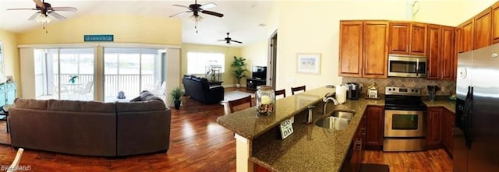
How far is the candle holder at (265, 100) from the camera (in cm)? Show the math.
Edge pixels: (265, 85), (265, 114)
True span ≈ 21.2 cm
Span in the image = 114 − 85 = 29 px
Focal length ≈ 260 px
Distance = focal length × true span / span in the image = 260 × 21.2 / 29 = 190.1 cm
